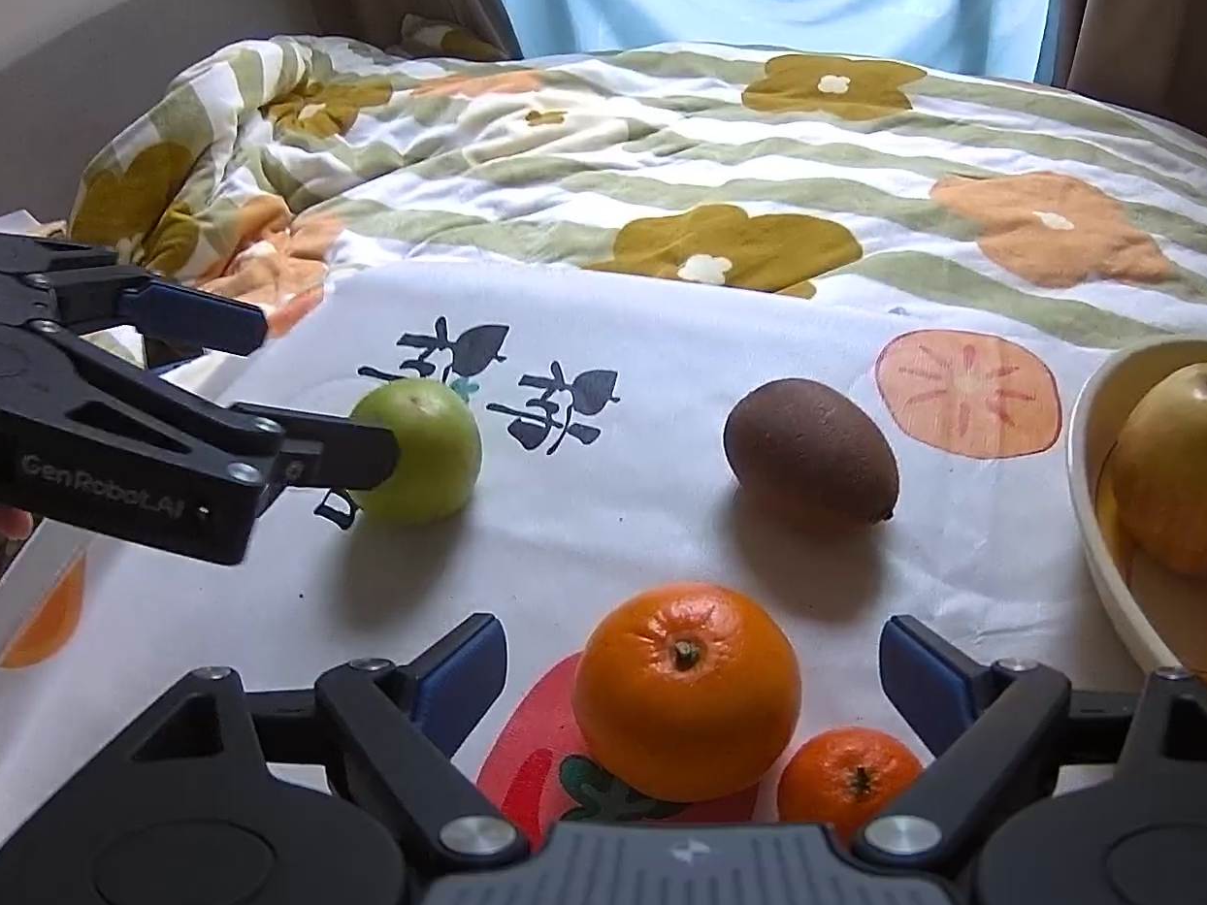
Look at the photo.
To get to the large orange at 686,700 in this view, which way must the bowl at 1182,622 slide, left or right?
left
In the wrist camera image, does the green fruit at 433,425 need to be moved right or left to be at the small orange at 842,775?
right
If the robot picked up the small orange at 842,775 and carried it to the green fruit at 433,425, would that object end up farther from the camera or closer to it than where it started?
farther
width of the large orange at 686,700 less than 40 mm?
no
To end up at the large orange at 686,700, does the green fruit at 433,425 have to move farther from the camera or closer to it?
closer
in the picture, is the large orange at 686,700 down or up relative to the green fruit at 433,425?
down
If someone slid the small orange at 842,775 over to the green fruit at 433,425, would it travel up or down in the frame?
up
